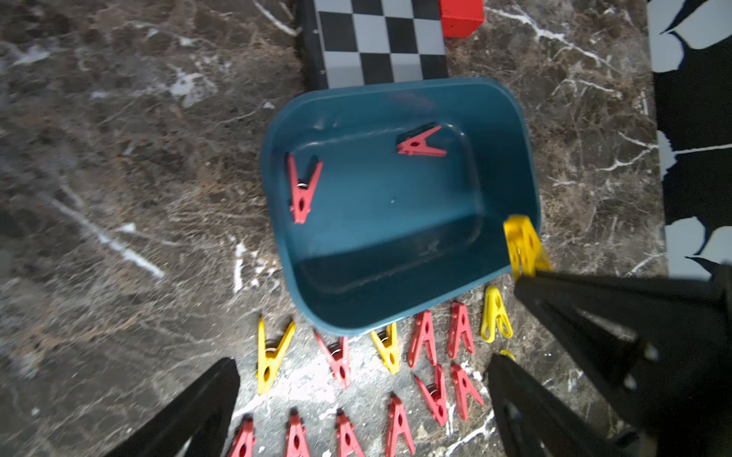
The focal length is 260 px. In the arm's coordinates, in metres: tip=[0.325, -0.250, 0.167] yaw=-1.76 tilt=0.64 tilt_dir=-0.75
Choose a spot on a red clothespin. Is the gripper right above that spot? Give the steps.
Red clothespin: at (301, 191)
Going straight down, the gripper lands at: (314, 309)
Offset right in the image ≈ -0.003 m
Offset up in the image ≈ 0.083 m
Image right, in the arm's axes = (cos(yaw), sin(yaw)) = (cos(-1.76), sin(-1.76)) = (-0.188, -0.982)
Image up, in the arm's axes = (-sin(yaw), cos(yaw)) = (0.982, -0.188)
Move = offset right · image right + offset up · image up = -0.003 · (-0.188, -0.982) + 0.083 · (0.982, -0.188) = (0.082, -0.013) m
Goal = tip + move = (0.325, -0.250) + (0.082, -0.013) = (0.407, -0.263) m
Distance to move = √(0.082² + (-0.013)²) = 0.083 m
Lined up (within 0.02 m)? 0.083 ≥ 0.02, so no
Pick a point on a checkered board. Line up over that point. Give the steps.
Checkered board: at (372, 42)
Going straight down, the gripper lands at: (314, 309)
Offset right in the image ≈ 0.057 m
Offset up in the image ≈ 0.212 m
Image right, in the arm's axes = (cos(yaw), sin(yaw)) = (cos(-1.76), sin(-1.76)) = (-0.188, -0.982)
Image up, in the arm's axes = (-sin(yaw), cos(yaw)) = (0.982, -0.188)
Move = offset right · image right + offset up · image up = 0.057 · (-0.188, -0.982) + 0.212 · (0.982, -0.188) = (0.197, -0.096) m
Goal = tip + move = (0.325, -0.250) + (0.197, -0.096) = (0.522, -0.346) m
Distance to move = √(0.197² + (-0.096)²) = 0.219 m
Lined up to begin with (within 0.02 m)? 0.219 ≥ 0.02, so no
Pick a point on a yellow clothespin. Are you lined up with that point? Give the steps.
Yellow clothespin: at (270, 359)
Going straight down, the gripper lands at: (314, 309)
Offset right in the image ≈ -0.025 m
Offset up in the image ≈ -0.049 m
Image right, in the arm's axes = (cos(yaw), sin(yaw)) = (cos(-1.76), sin(-1.76)) = (-0.188, -0.982)
Image up, in the arm's axes = (-sin(yaw), cos(yaw)) = (0.982, -0.188)
Move = offset right · image right + offset up · image up = -0.025 · (-0.188, -0.982) + (-0.049) · (0.982, -0.188) = (-0.043, 0.034) m
Goal = tip + move = (0.325, -0.250) + (-0.043, 0.034) = (0.282, -0.216) m
Distance to move = √((-0.043)² + 0.034²) = 0.055 m
Lined up (within 0.02 m)? 0.055 ≥ 0.02, so no
